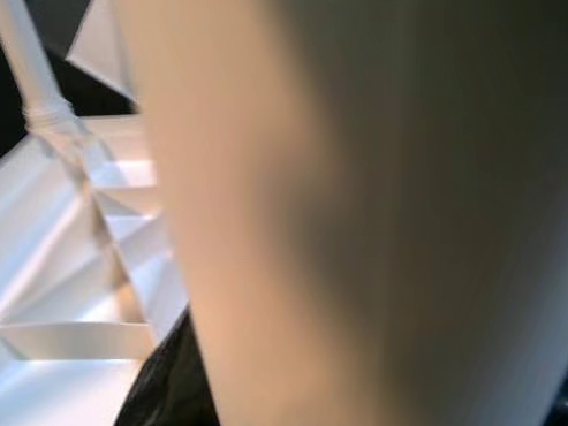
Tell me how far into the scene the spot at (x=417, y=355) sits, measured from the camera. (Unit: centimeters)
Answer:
About 5.4 cm
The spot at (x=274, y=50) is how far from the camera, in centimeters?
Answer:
About 4.4 cm
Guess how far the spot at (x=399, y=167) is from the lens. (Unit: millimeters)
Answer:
About 45 mm
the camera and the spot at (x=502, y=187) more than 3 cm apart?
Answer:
Yes
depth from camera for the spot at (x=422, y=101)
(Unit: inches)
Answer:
About 1.7 in
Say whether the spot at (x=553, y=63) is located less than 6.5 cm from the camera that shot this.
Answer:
Yes
